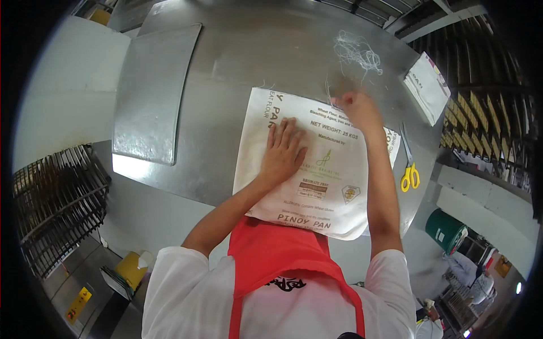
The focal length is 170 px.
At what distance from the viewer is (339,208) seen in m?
0.502

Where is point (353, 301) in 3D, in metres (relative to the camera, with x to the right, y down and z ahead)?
(0.108, 0.180, 0.193)

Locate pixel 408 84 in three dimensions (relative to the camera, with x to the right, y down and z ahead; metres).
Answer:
(0.412, -0.307, 0.380)

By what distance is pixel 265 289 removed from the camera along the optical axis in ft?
0.698

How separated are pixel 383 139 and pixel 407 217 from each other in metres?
0.463

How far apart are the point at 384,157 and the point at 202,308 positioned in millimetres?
392

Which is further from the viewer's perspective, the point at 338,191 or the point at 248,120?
the point at 338,191

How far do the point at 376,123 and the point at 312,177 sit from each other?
0.755 ft

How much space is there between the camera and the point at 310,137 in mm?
434

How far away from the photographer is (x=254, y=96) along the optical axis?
39.5 cm

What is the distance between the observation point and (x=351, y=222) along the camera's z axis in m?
0.519

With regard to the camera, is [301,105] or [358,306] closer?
[358,306]

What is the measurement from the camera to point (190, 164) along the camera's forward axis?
1.482ft

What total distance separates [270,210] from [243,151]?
18.3 cm

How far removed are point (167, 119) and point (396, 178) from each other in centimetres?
72.7

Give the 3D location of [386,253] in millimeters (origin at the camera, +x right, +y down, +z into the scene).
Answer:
(205, 143, 268)

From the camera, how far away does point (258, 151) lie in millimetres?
443

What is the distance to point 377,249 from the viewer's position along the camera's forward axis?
315 millimetres

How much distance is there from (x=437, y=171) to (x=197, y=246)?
2258 mm

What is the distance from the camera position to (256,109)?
40.6 centimetres
